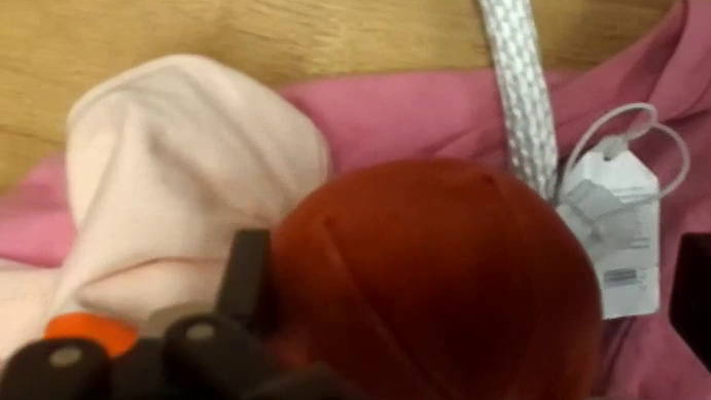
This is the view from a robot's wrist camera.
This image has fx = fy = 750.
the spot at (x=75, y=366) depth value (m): 0.105
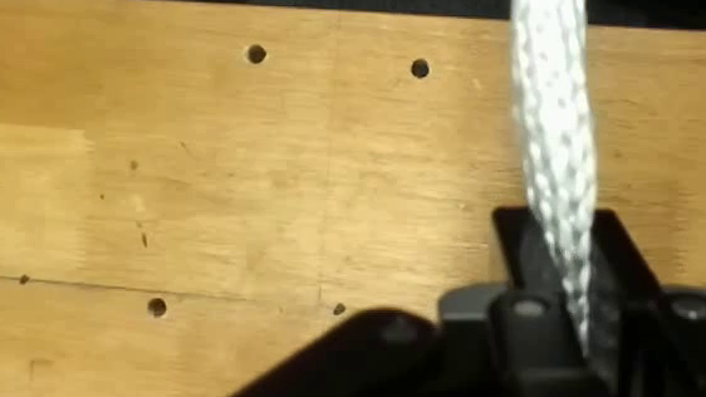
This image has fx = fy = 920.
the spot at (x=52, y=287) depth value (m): 0.476
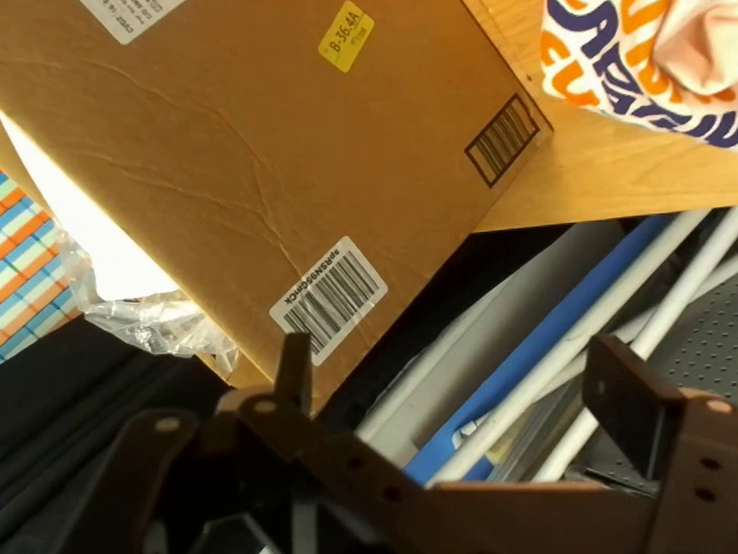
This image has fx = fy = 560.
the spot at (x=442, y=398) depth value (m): 1.198
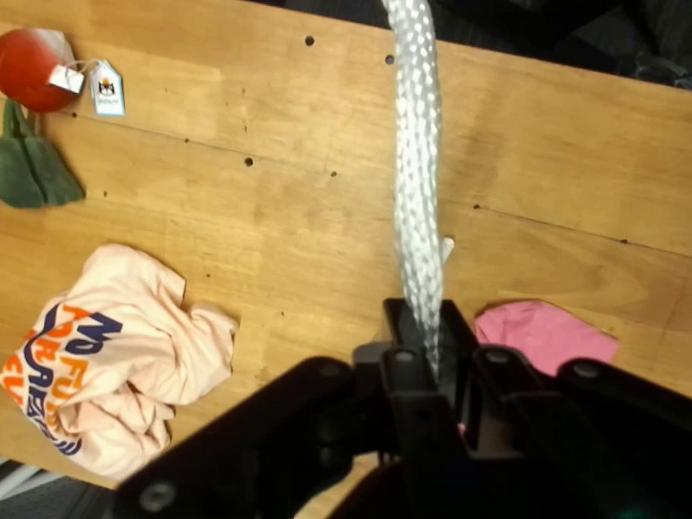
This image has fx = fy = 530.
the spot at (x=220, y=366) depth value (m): 0.593
